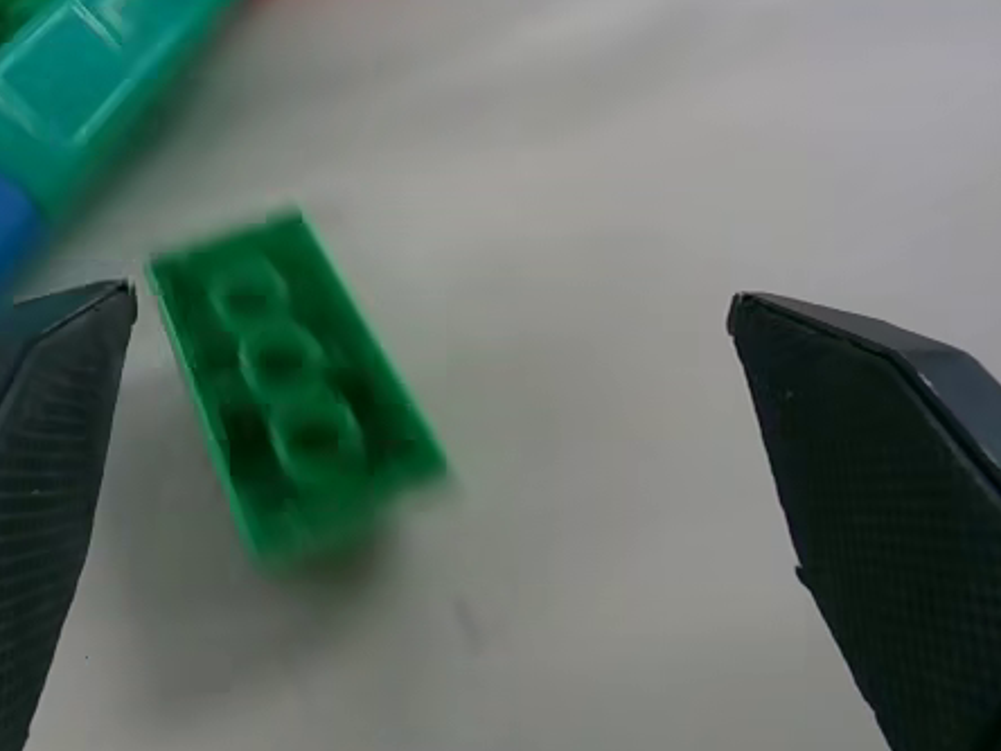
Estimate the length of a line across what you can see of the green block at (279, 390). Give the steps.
Real span ≈ 3.2 cm
Edge pixels: (202, 419), (384, 352)
Apparent span = √((384 - 202)² + (419 - 352)²) = 194 px
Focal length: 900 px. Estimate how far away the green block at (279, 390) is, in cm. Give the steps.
Distance = focal length · real span / apparent span = 900 · 3.2 / 194 = 14.8 cm
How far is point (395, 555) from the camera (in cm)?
14.2
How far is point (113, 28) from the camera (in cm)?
19.7
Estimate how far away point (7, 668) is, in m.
0.067
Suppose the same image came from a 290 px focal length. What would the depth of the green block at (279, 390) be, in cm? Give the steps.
Distance = focal length · real span / apparent span = 290 · 3.2 / 194 = 4.8 cm
